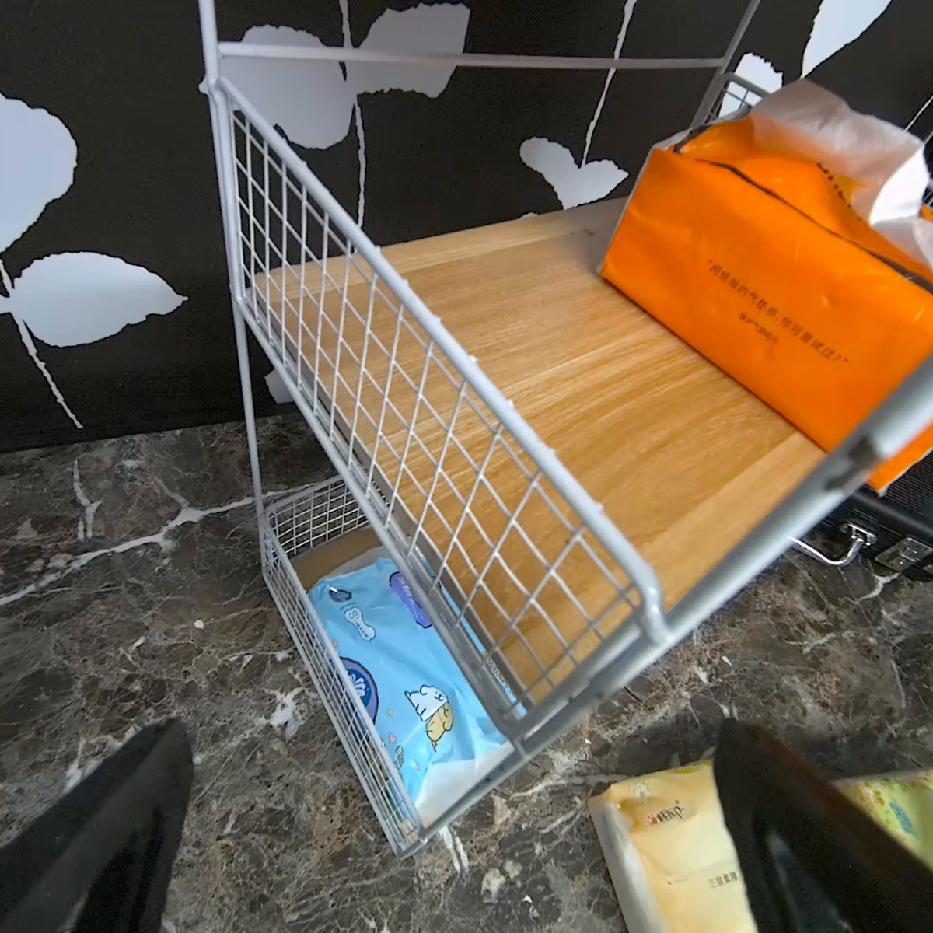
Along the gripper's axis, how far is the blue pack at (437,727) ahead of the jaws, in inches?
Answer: around 5.5 inches
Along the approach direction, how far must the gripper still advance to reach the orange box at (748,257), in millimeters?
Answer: around 165 millimeters
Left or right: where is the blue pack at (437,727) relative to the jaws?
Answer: left
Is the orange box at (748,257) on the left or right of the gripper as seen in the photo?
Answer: right
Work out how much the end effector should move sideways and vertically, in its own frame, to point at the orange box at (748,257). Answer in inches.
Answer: right 4.7 inches / up 2.3 inches
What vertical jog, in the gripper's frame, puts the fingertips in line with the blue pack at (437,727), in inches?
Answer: down 7.1 inches
